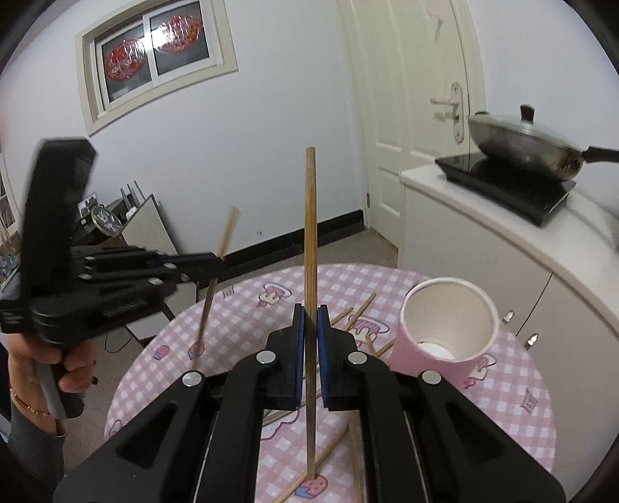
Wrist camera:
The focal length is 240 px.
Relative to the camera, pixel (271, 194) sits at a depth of 1.54m.
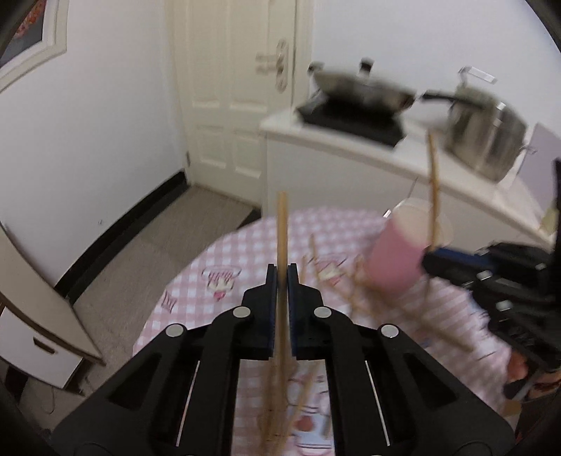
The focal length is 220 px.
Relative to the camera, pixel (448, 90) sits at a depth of 0.55m.
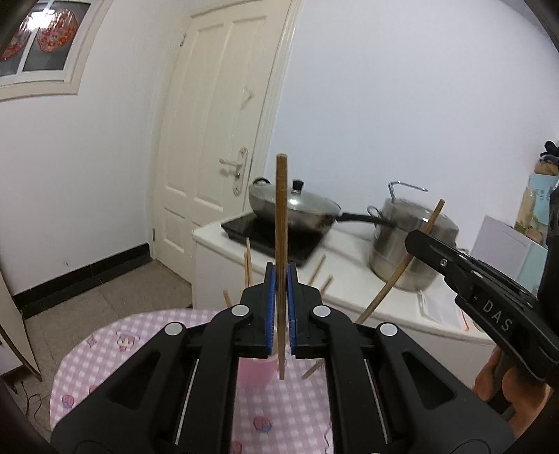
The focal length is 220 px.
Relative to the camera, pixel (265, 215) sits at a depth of 0.66m.
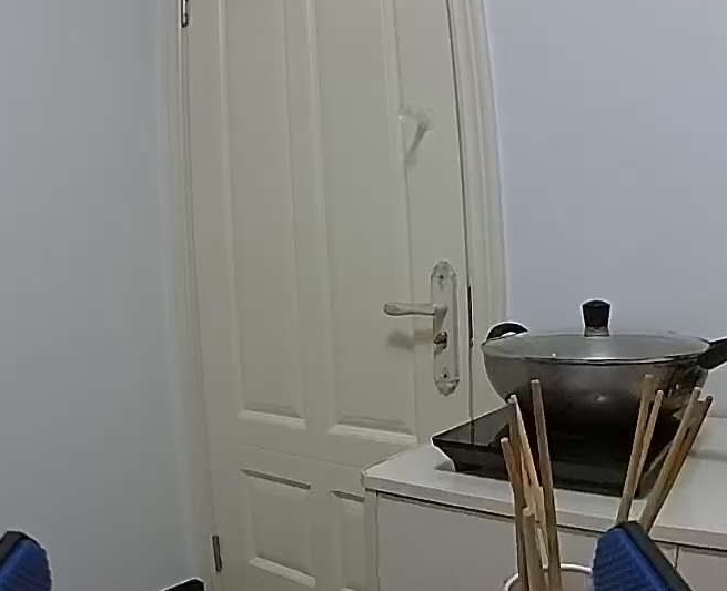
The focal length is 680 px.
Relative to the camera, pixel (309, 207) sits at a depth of 1.54m.
